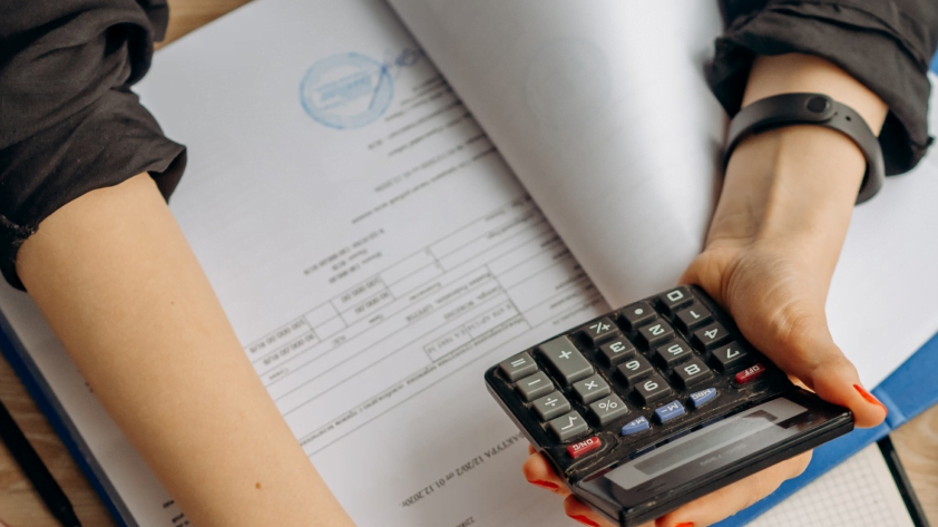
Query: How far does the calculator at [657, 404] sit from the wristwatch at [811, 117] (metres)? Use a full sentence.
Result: A straight line from the wristwatch at [811, 117] to the calculator at [657, 404] would be 0.155 m long.
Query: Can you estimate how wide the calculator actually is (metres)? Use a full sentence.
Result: The calculator is approximately 0.087 m in width.
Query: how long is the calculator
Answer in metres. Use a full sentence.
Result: The length of the calculator is about 0.137 m.
